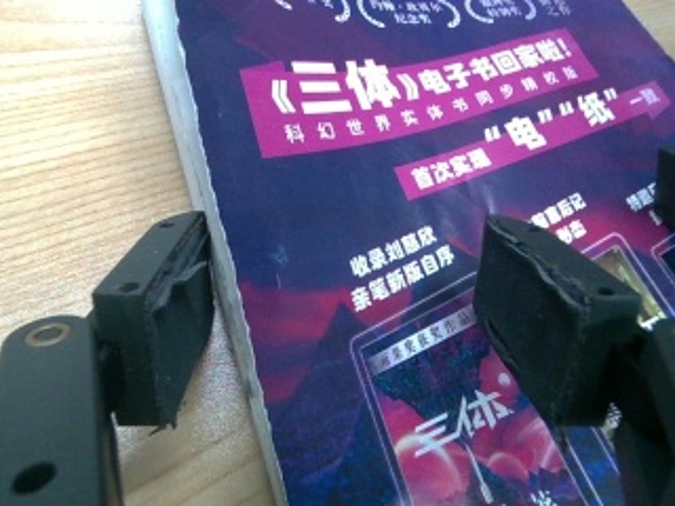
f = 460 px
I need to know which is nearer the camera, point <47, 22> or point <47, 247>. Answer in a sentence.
Of point <47, 22> and point <47, 247>, the camera is closer to point <47, 247>.
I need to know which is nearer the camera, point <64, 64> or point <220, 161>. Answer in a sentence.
Of point <64, 64> and point <220, 161>, the camera is closer to point <220, 161>.
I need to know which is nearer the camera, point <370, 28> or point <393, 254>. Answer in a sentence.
Of point <370, 28> and point <393, 254>, the camera is closer to point <393, 254>.
